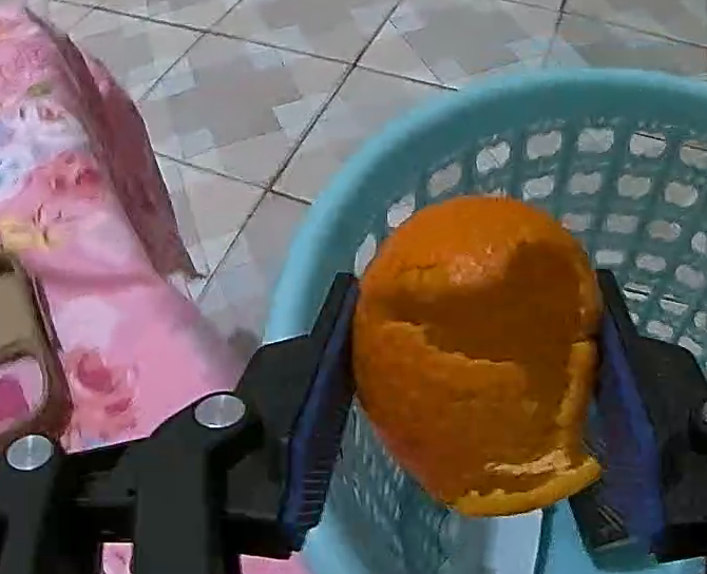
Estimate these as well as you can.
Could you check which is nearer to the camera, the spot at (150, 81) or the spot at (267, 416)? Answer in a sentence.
It looks like the spot at (267, 416) is nearer.
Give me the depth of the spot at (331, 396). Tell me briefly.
Somewhere near 95 millimetres.
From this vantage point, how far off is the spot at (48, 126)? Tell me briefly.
Around 275 millimetres.
